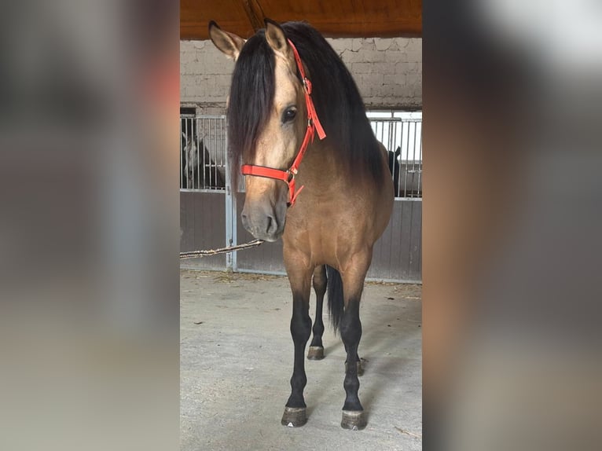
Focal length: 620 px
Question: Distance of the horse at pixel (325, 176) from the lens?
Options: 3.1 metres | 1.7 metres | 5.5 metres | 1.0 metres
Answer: 3.1 metres

